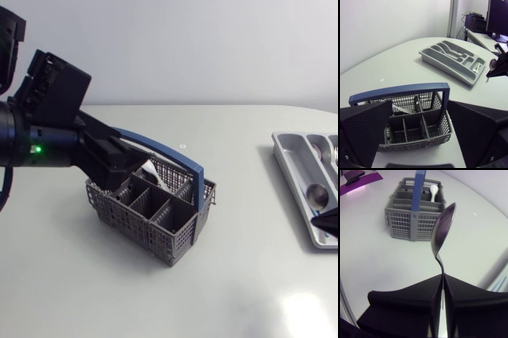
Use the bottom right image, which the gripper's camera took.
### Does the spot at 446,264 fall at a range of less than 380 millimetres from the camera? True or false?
true

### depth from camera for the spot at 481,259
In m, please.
roughly 0.321 metres

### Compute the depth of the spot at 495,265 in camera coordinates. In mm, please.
roughly 313 millimetres

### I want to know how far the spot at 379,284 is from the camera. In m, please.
roughly 0.255 metres

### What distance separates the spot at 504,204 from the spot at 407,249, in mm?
roughly 657 millimetres

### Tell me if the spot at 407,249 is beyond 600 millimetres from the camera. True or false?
false

